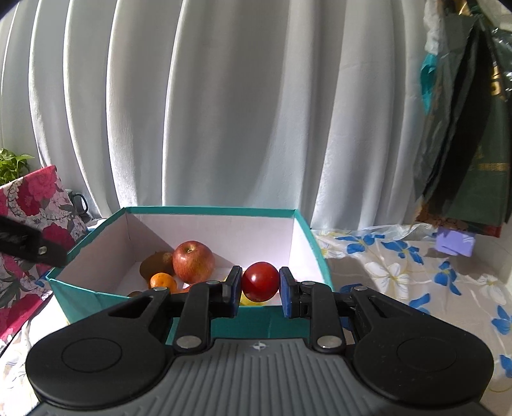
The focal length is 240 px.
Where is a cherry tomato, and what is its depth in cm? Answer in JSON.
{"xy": [260, 279], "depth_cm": 12.3}
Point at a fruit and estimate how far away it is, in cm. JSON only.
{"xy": [192, 259], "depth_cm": 32.4}
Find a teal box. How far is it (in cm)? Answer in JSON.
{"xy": [98, 277], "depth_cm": 27.0}
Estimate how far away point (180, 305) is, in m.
0.086
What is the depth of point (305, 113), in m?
0.439
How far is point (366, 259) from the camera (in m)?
0.422
